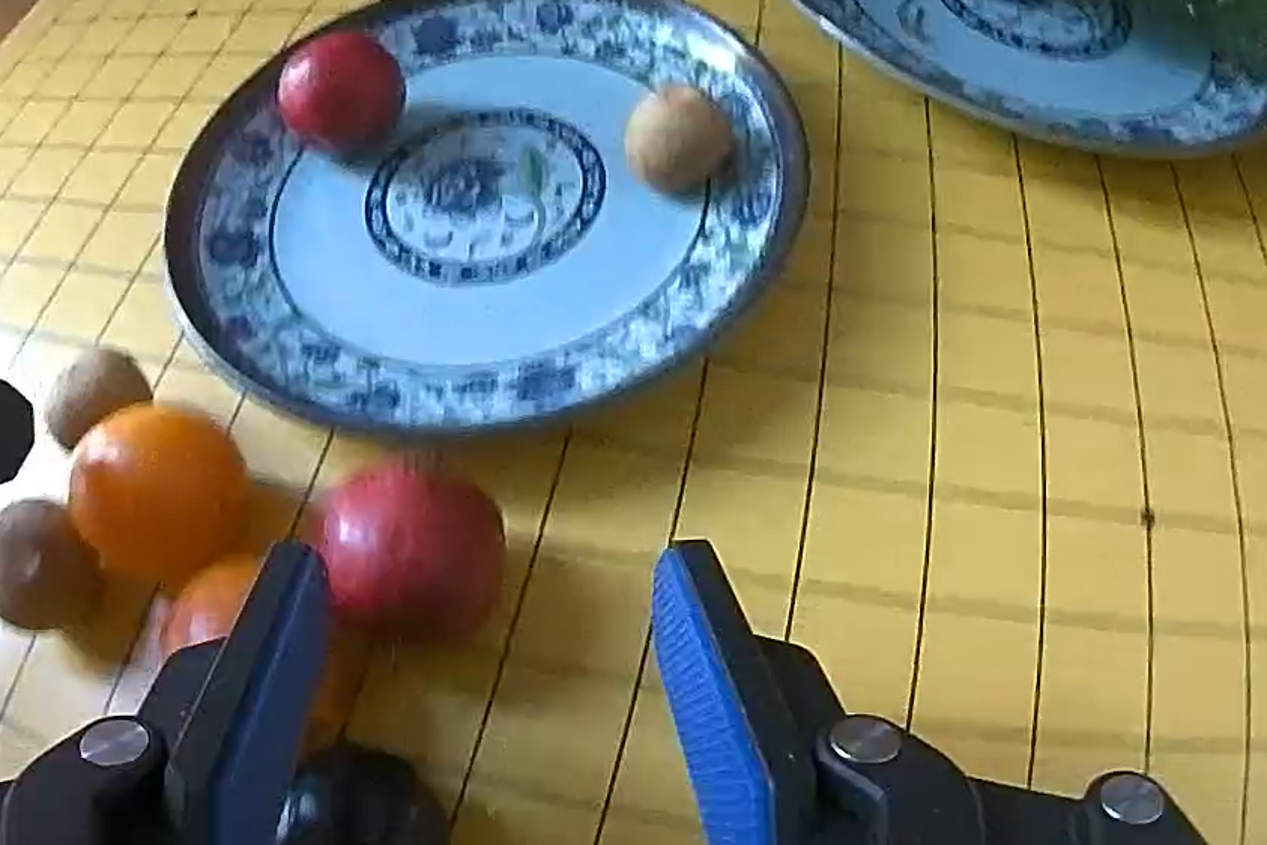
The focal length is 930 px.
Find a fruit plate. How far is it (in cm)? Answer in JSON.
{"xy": [490, 271], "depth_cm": 20.0}
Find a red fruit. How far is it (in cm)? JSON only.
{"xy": [340, 87], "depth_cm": 21.1}
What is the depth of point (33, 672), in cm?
16.2
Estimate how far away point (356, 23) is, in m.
0.249
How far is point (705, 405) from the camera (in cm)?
17.8
